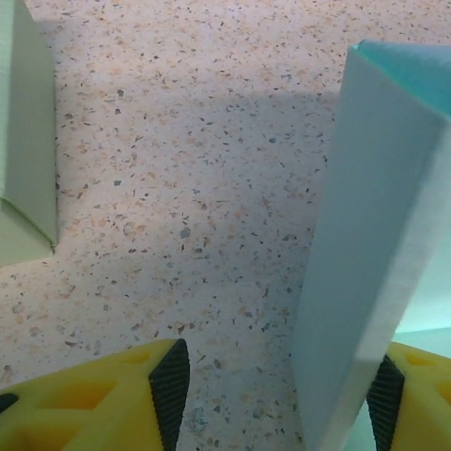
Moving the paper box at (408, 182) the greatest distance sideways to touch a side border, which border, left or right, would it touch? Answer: left
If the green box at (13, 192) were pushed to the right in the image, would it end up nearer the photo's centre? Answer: yes
